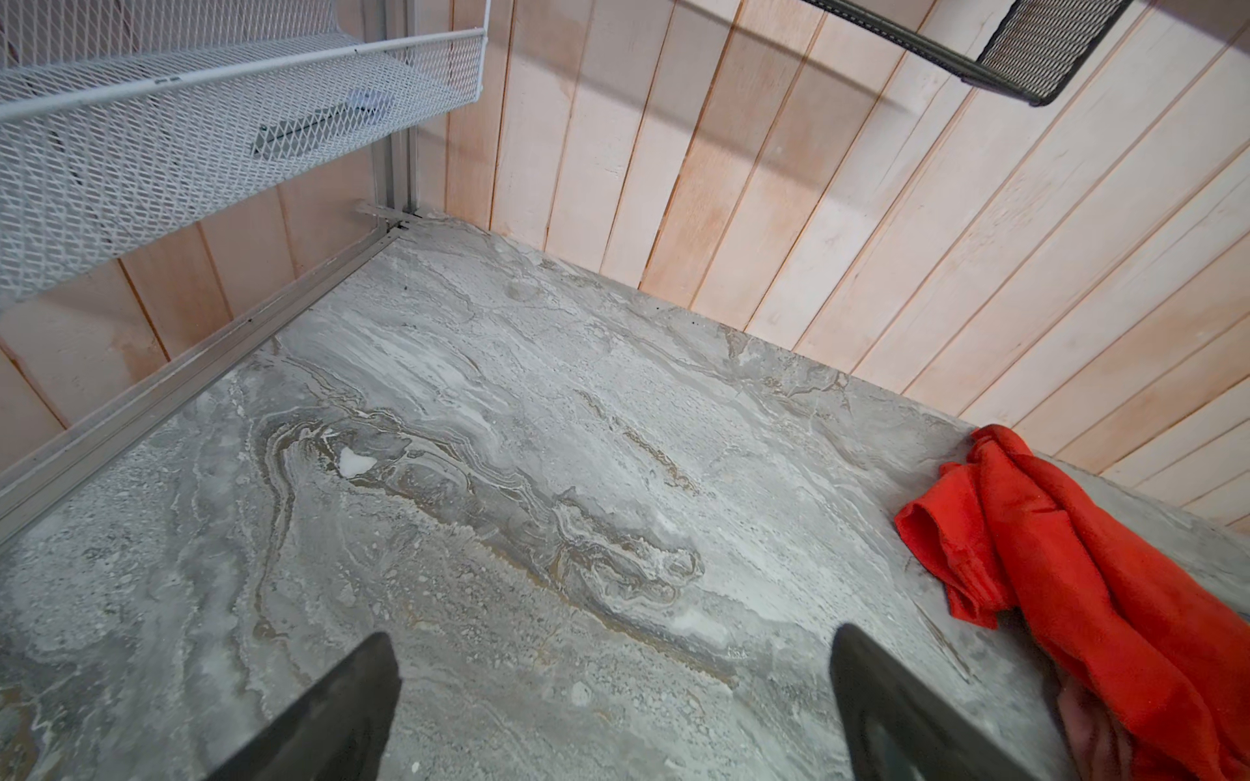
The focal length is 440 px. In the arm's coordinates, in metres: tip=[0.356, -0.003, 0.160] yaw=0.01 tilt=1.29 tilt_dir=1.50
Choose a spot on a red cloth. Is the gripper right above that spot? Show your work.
Red cloth: at (1004, 530)
Where the gripper would land: (517, 776)
Offset right in the image ≈ 0.338 m
Offset up in the image ≈ 0.140 m
Image right, in the arm's axes = (cos(yaw), sin(yaw)) = (cos(0.01), sin(0.01)) = (1.000, 0.010)
Image up, in the arm's axes = (-sin(yaw), cos(yaw)) = (-0.010, 1.000)
Move = offset right × image right + offset up × image up = 0.338 × (1.000, 0.010) + 0.140 × (-0.010, 1.000) = (0.337, 0.143) m
New position = tip + move = (0.356, -0.003) + (0.337, 0.143) = (0.693, 0.140) m
Length of the move = √(0.337² + 0.143²) = 0.366 m
Lined up (within 0.02 m)? 0.366 ≥ 0.02, so no
